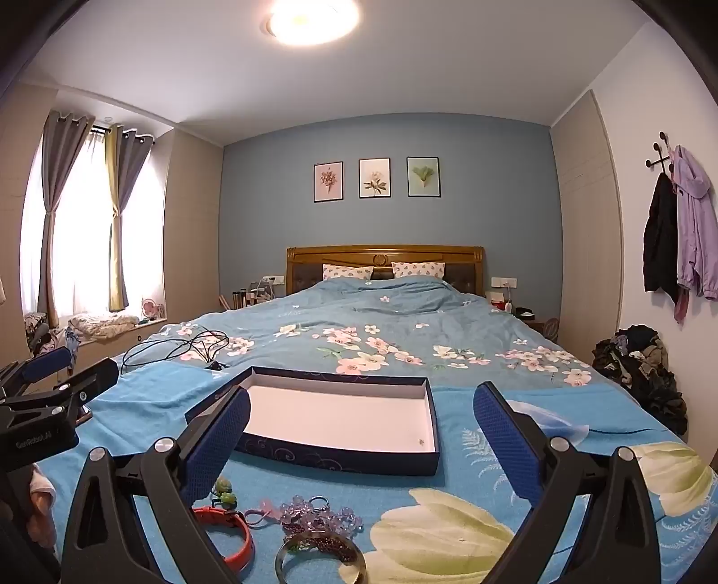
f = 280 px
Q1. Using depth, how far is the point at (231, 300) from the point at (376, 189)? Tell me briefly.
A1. approx 1.95m

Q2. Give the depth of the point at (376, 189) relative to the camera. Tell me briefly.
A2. Somewhere near 2.37m.

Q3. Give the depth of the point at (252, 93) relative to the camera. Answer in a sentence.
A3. I'd estimate 1.66m.

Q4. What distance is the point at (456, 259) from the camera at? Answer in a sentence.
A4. Its depth is about 2.25m.

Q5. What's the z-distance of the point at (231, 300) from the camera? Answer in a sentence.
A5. Its depth is about 2.87m.

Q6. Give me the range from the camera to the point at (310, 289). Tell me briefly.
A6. 2.15m, roughly.

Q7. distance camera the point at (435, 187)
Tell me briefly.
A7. Approximately 2.26m.

